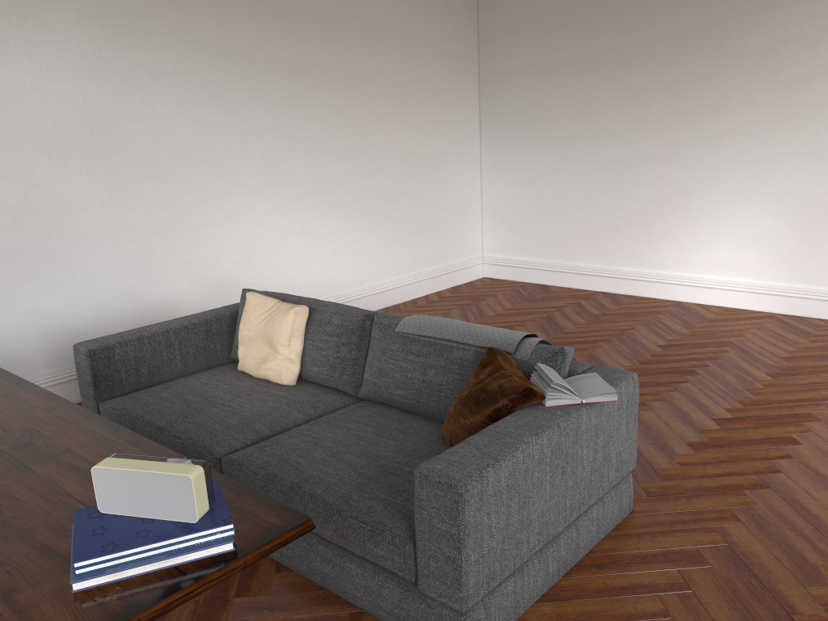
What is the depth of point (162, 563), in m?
1.698
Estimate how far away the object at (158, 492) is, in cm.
172.9
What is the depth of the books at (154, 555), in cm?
172.1
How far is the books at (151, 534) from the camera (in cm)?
171.6
